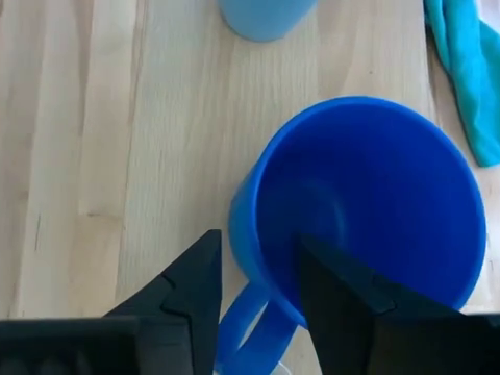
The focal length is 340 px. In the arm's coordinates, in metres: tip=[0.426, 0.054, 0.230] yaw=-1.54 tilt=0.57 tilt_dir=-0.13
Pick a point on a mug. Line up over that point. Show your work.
Mug: at (360, 181)
Going straight down, the gripper lands at: (265, 245)
Offset right in the image ≈ 0.056 m
Offset up in the image ≈ 0.032 m
Image right, in the arm's axes = (cos(yaw), sin(yaw)) = (cos(-1.54), sin(-1.54)) = (0.031, -1.000)
Image up, in the arm's axes = (-sin(yaw), cos(yaw)) = (1.000, 0.031)
Move = offset right · image right + offset up · image up = 0.056 · (0.031, -1.000) + 0.032 · (1.000, 0.031) = (0.034, -0.055) m
Target = tip + move = (0.426, 0.054) + (0.034, -0.055) = (0.460, -0.001) m
Length of the move = √(0.034² + (-0.055)²) = 0.065 m
Lined up to begin with (within 0.02 m)? 0.065 ≥ 0.02, so no
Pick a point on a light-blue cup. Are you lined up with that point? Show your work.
Light-blue cup: at (260, 20)
Going straight down, the gripper lands at: (265, 245)
Offset right in the image ≈ 0.012 m
Offset up in the image ≈ 0.135 m
Image right, in the arm's axes = (cos(yaw), sin(yaw)) = (cos(-1.54), sin(-1.54)) = (0.031, -1.000)
Image up, in the arm's axes = (-sin(yaw), cos(yaw)) = (1.000, 0.031)
Move = offset right · image right + offset up · image up = 0.012 · (0.031, -1.000) + 0.135 · (1.000, 0.031) = (0.135, -0.008) m
Target = tip + move = (0.426, 0.054) + (0.135, -0.008) = (0.561, 0.046) m
Length of the move = √(0.135² + (-0.008)²) = 0.135 m
Lined up (within 0.02 m)? 0.135 ≥ 0.02, so no
